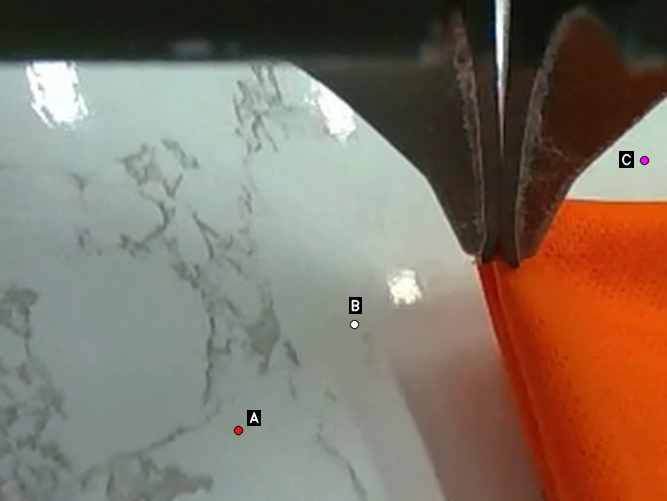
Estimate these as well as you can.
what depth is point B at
156 millimeters
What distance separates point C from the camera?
221 millimeters
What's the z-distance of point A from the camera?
137 millimeters
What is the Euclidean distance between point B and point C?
102 millimeters
